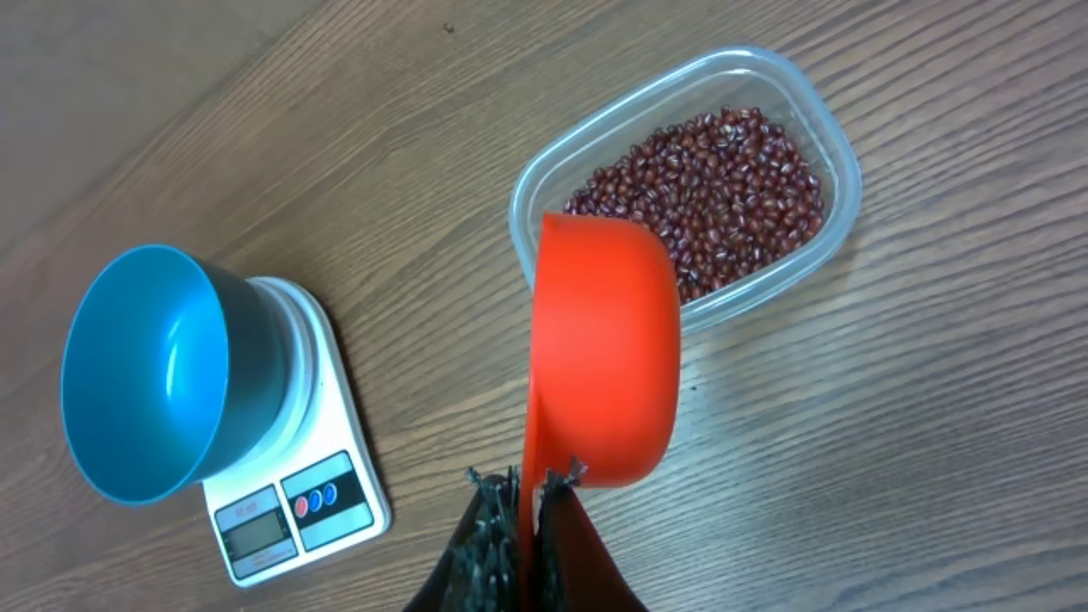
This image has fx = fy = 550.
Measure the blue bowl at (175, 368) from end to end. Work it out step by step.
Actual size: about 16.4 cm
Edge pixels: (109, 497), (222, 271)
Size in the image = sqrt((222 - 109)^2 + (497 - 271)^2) = 253 px
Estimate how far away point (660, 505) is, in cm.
31.8
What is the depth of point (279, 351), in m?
0.373
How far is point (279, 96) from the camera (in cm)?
48.3
